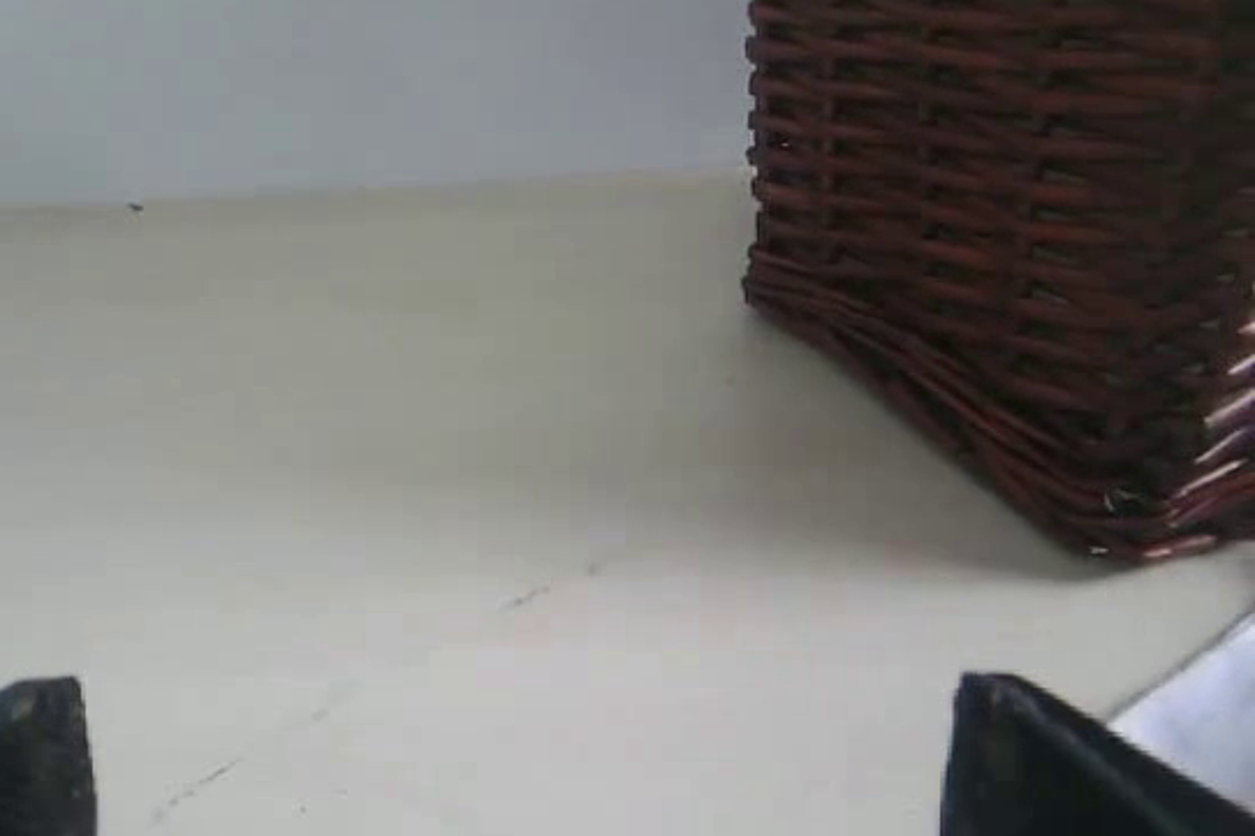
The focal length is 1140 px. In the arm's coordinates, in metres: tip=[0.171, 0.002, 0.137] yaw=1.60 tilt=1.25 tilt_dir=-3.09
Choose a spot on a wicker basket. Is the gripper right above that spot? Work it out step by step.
Wicker basket: pixel (1006, 154)
Where the gripper would land: below the picture
Gap right in the picture ≈ 0.160 m
Gap up in the picture ≈ 0.291 m
Picture right, in the arm's axes = (cos(yaw), sin(yaw)) = (cos(1.60), sin(1.60)) = (-0.029, 1.000)
Picture up, in the arm's axes = (-sin(yaw), cos(yaw)) = (-1.000, -0.029)
Move = gap right * picture right + gap up * picture up = 0.160 * (-0.029, 1.000) + 0.291 * (-1.000, -0.029) = (-0.296, 0.152) m
Target = tip + move = (0.171, 0.002) + (-0.296, 0.152) = (-0.125, 0.154) m
Length of the move = sqrt((-0.296)^2 + 0.152^2) = 0.333 m
Lined up (within 0.02 m)? 0.333 >= 0.02, so no
